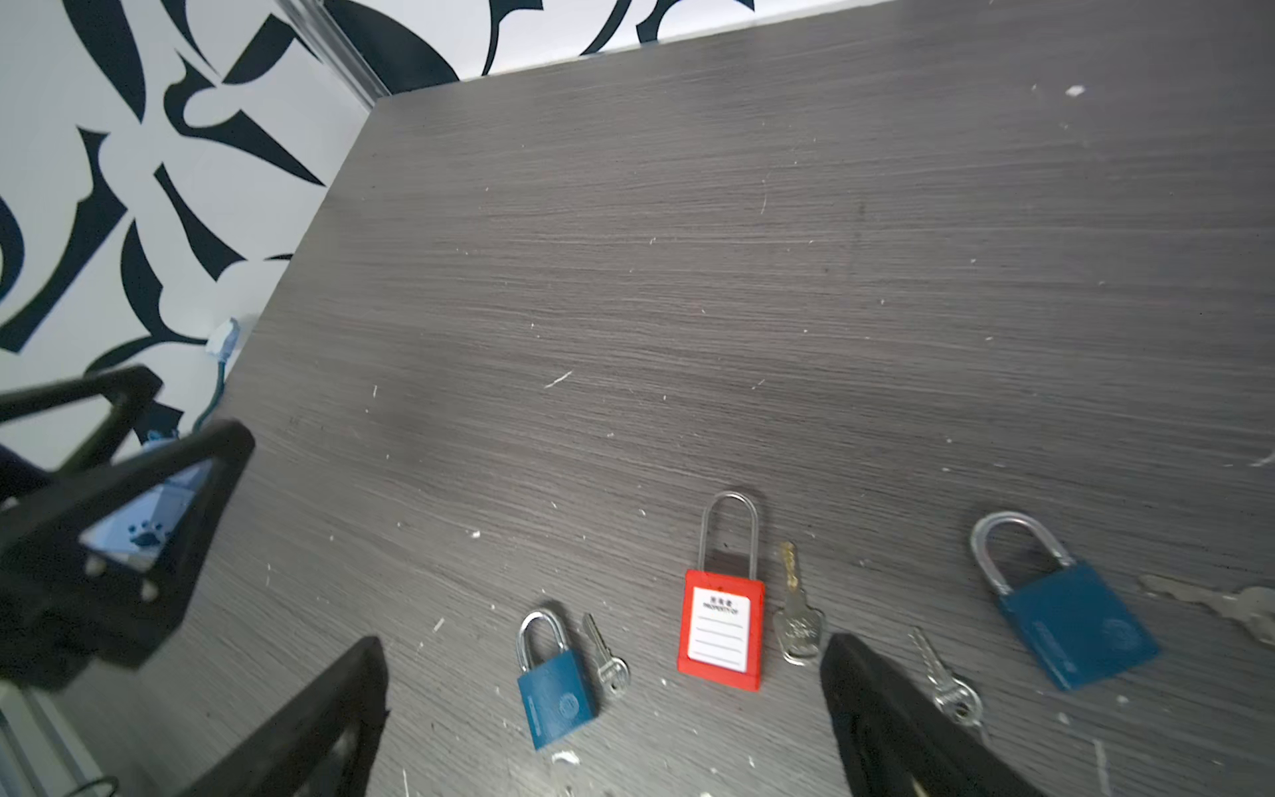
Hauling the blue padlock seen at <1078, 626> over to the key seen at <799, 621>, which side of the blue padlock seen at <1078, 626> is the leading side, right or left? Left.
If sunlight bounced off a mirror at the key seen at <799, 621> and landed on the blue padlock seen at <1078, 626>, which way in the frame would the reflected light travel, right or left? Right.
